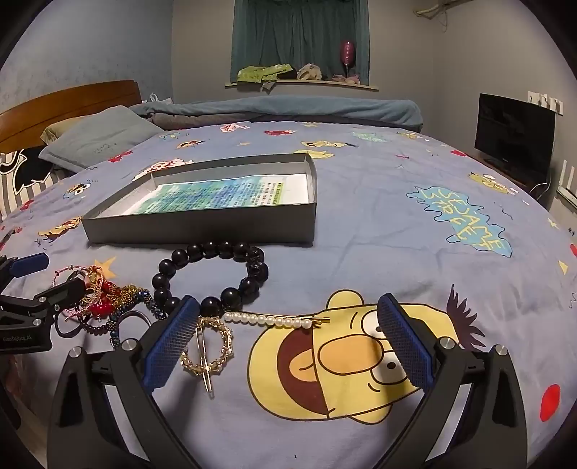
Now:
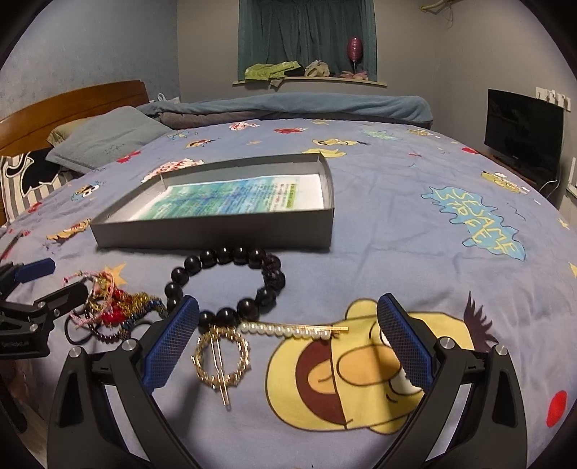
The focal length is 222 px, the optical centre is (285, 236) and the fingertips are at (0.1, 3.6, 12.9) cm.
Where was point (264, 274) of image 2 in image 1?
[247, 266]
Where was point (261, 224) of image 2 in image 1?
[246, 218]
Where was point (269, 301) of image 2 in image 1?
[252, 291]
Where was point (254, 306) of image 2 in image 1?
[238, 295]
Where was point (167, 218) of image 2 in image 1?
[158, 213]
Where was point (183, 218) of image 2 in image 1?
[173, 213]
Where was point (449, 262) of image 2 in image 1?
[432, 256]
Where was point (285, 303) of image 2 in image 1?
[268, 293]
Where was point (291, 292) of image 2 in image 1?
[273, 283]
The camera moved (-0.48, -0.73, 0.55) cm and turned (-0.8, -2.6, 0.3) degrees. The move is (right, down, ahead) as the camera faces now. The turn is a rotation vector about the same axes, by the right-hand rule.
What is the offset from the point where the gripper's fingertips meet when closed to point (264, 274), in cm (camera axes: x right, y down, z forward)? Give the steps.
In image 1: (247, 266)
Lens distortion: small
With the camera's turn undone = (247, 266) rotated by (0.8, 2.6, -0.3) degrees = (258, 263)
Parallax in y = 263 - 274 = -11 px
Pixels from centre = 263 - 236 = 27 px
Depth = (focal length * move down - pixels from centre * move ahead) / parallax = (222 * (-0.73) - 27 * 0.55) / (-11) = (-162.06 - 14.85) / (-11) = -176.91 / (-11) = 16.1 cm
Right of the camera = (x - centre x) * depth / focal length = (264 - 285) * 16.1 / 222 = -1.5 cm
Down from the camera = (y - centre y) * depth / focal length = (274 - 236) * 16.1 / 222 = 2.8 cm
Offset = (right, down, depth) - fingertips = (-1.5, 2.8, 16.1) - (0.1, 3.6, 12.9) = (-1.6, -0.8, 3.2) cm
Would closing now pinch that exact spot? no
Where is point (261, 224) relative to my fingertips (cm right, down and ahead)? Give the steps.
In image 1: (246, 218)
Lens distortion: small
With the camera's turn undone = (246, 218) rotated by (0.8, 2.6, -0.3) degrees = (256, 215)
Parallax in y = 215 - 224 = -9 px, too small to triangulate
Depth by eye ≈ 17.3 cm
Right of the camera = (x - centre x) * depth / focal length = (261 - 285) * 17.3 / 222 = -1.9 cm
Down from the camera = (y - centre y) * depth / focal length = (224 - 236) * 17.3 / 222 = -0.9 cm
Offset = (right, down, depth) - fingertips = (-1.9, -0.9, 17.3) - (0.1, 3.6, 12.9) = (-2.0, -4.5, 4.4) cm
Would closing now pinch that exact spot? no
